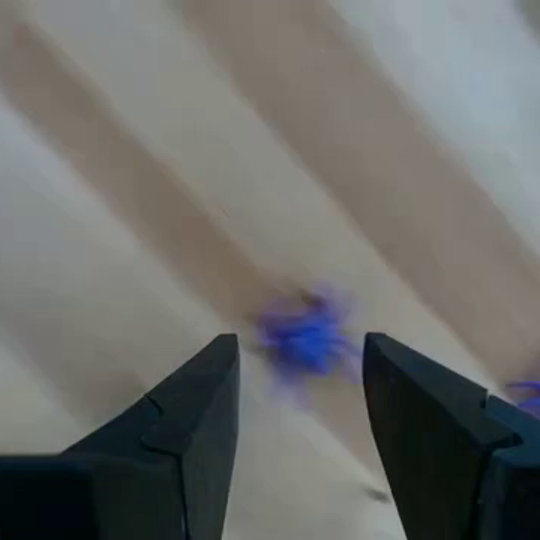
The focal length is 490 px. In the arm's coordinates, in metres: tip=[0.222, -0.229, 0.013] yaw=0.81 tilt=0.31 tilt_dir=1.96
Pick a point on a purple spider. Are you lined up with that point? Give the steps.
Purple spider: at (308, 347)
Spot straight below the gripper: (289, 331)
Offset right in the picture ~ 0.006 m
Offset up in the picture ~ -0.004 m
Picture right, in the arm's axes = (cos(yaw), sin(yaw)) = (cos(0.81), sin(0.81)) = (0.689, 0.724)
Picture up, in the arm's axes = (-sin(yaw), cos(yaw)) = (-0.724, 0.689)
Move = offset right * picture right + offset up * picture up = 0.006 * (0.689, 0.724) + (-0.004) * (-0.724, 0.689) = (0.007, 0.002) m
New position = tip + move = (0.222, -0.229) + (0.007, 0.002) = (0.229, -0.227) m
Distance to move = sqrt(0.007**2 + 0.002**2) = 0.007 m
Lined up (within 0.02 m)? 0.007 < 0.02, so yes
